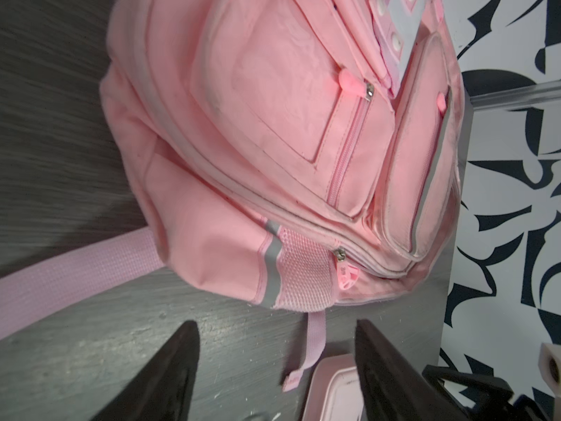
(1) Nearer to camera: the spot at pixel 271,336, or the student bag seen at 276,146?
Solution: student bag seen at 276,146
